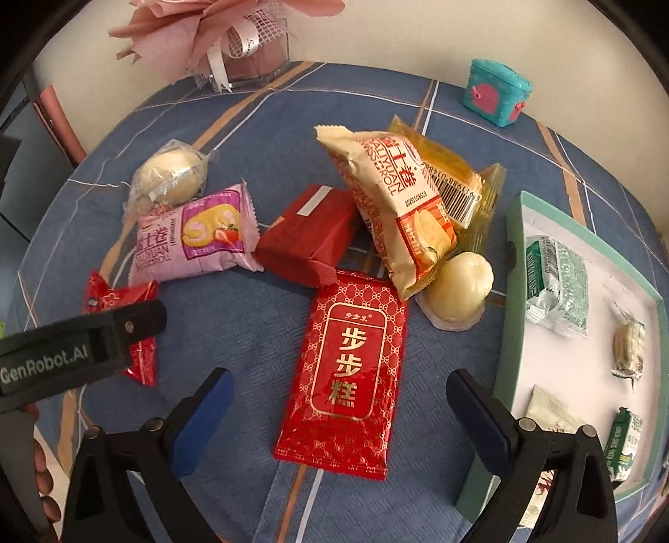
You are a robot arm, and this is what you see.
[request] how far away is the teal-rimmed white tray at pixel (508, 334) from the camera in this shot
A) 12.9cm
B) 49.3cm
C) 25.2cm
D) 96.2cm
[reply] A
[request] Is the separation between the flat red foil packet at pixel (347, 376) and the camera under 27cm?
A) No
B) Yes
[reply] B
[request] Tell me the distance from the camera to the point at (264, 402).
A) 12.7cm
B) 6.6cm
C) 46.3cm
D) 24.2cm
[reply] A
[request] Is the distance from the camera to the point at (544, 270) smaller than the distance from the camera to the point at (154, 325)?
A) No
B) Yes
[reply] A
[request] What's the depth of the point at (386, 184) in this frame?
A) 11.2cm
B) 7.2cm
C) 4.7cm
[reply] A
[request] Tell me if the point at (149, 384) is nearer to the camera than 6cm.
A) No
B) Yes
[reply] A
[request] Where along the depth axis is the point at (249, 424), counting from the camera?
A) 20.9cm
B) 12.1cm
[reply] B
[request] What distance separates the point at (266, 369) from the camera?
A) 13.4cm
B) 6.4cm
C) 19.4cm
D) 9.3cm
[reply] A
